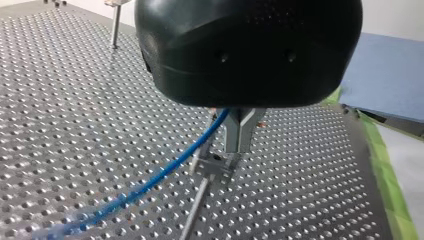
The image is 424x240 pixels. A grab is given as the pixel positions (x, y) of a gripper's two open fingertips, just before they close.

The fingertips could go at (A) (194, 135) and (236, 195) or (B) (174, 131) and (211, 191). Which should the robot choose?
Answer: B

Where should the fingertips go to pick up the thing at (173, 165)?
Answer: [[171, 158], [203, 156]]

